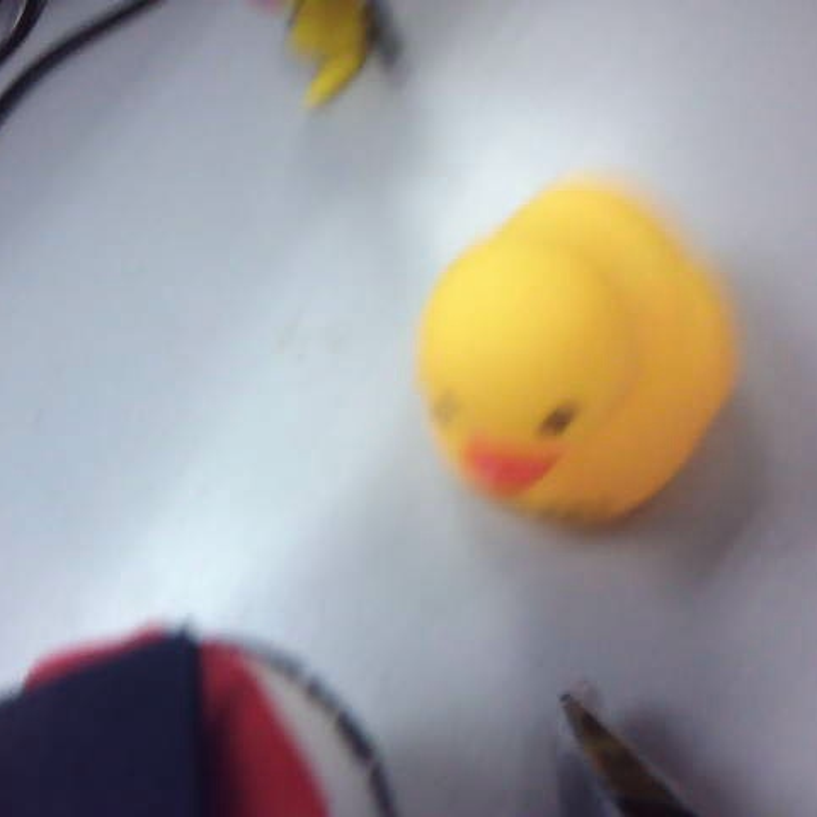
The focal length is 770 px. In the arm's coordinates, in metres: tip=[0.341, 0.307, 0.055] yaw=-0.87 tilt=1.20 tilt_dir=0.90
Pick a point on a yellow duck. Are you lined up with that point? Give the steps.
Yellow duck: at (574, 351)
Where the gripper would land if it went straight down: (248, 707)
Offset right in the image ≈ 0.046 m
Offset up in the image ≈ 0.034 m
Image right, in the arm's axes = (cos(yaw), sin(yaw)) = (cos(-0.87), sin(-0.87)) = (0.645, -0.764)
Image up, in the arm's axes = (-sin(yaw), cos(yaw)) = (0.764, 0.645)
Move = offset right × image right + offset up × image up = 0.046 × (0.645, -0.764) + 0.034 × (0.764, 0.645) = (0.056, -0.013) m
Target = tip + move = (0.341, 0.307) + (0.056, -0.013) = (0.397, 0.294) m
Distance to move = √(0.056² + (-0.013)²) = 0.057 m
Lined up (within 0.02 m)? 0.057 ≥ 0.02, so no
